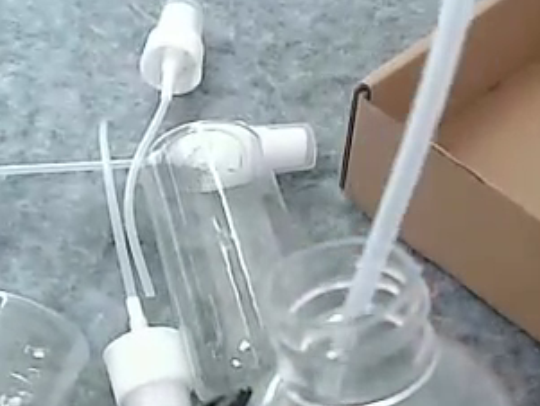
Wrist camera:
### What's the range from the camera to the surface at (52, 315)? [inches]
10.5 inches from the camera.

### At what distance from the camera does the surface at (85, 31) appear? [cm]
Its depth is about 36.3 centimetres.

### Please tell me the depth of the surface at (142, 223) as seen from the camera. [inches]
11.3 inches, roughly.

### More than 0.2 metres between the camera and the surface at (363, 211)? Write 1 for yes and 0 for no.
1

